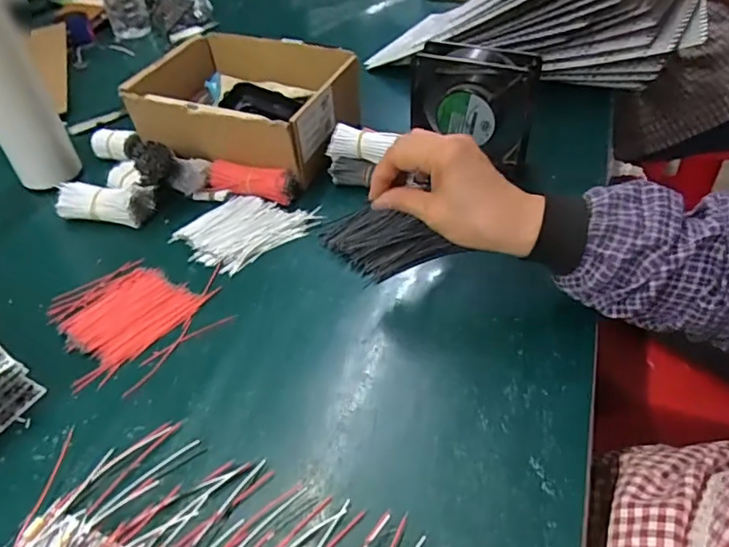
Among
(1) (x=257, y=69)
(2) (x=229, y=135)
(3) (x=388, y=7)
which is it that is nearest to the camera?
(2) (x=229, y=135)

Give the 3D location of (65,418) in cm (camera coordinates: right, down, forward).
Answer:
(-21.6, 10.5, 39.5)

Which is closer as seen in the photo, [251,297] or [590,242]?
[590,242]

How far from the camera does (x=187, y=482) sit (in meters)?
0.355

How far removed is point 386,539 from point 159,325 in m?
0.255

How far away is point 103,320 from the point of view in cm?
46.0

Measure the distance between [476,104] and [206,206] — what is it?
0.297 metres

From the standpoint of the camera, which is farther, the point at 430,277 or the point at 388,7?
the point at 388,7

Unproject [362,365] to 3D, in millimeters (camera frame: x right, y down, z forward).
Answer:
(-2, 70, 412)

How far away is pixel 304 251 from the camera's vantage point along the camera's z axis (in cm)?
51.8

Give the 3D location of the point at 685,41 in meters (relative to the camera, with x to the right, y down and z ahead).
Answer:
(0.343, -0.247, 0.584)

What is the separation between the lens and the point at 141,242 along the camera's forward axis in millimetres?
550

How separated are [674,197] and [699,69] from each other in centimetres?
71.2

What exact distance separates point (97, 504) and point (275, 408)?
0.408ft

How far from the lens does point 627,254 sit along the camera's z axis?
14.21 inches

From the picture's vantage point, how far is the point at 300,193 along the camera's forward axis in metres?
0.573

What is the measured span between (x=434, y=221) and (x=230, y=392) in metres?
0.195

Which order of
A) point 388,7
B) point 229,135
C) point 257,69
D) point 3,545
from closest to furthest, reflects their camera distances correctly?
point 3,545 < point 229,135 < point 257,69 < point 388,7

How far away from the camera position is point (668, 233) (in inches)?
14.13

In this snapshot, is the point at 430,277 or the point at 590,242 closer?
the point at 590,242

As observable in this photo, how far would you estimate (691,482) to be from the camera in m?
0.366

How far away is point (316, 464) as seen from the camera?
0.358m

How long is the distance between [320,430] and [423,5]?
1065 mm
